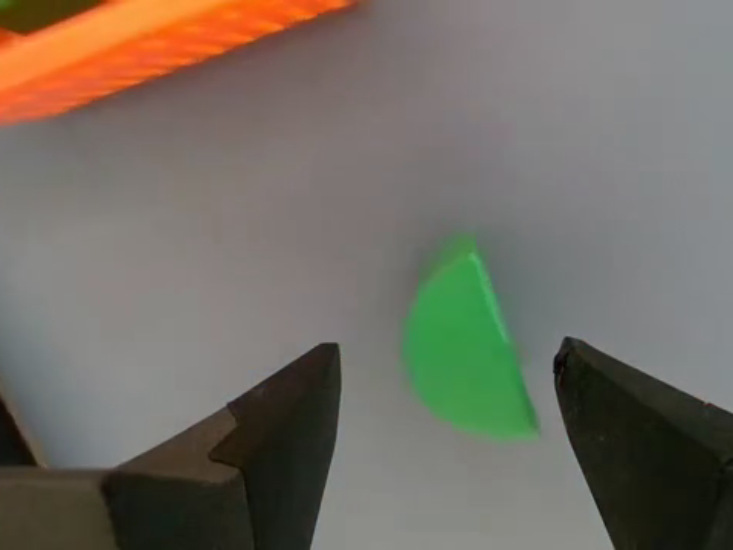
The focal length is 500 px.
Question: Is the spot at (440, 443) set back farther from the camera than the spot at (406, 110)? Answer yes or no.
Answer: Yes.

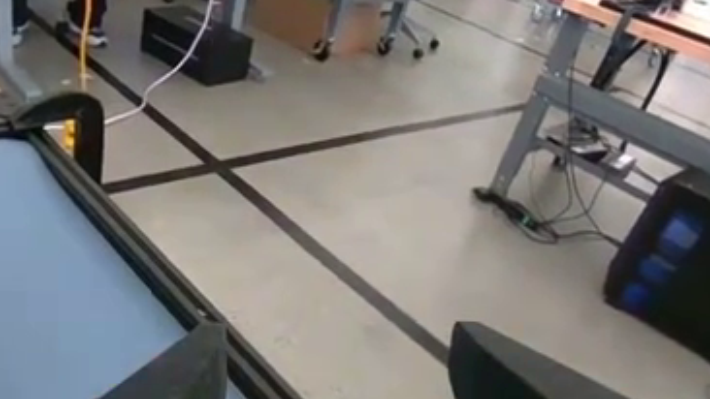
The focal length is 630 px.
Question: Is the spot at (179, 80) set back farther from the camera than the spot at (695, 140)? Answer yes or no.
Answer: Yes.

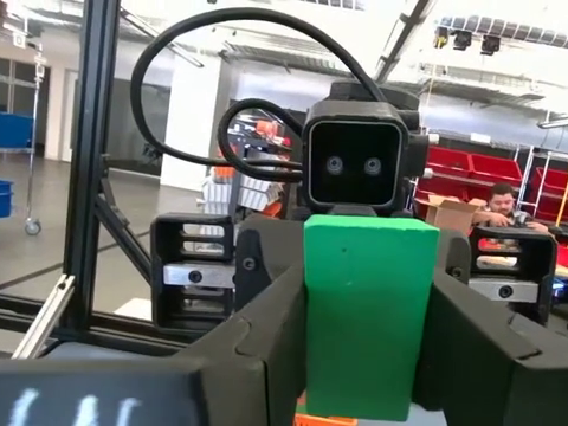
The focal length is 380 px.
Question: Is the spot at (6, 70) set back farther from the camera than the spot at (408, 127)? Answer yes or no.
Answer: Yes.

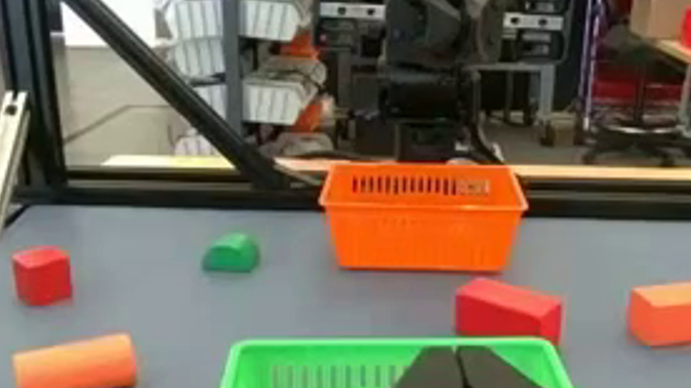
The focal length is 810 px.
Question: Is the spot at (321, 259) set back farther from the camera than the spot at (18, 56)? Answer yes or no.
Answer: No.

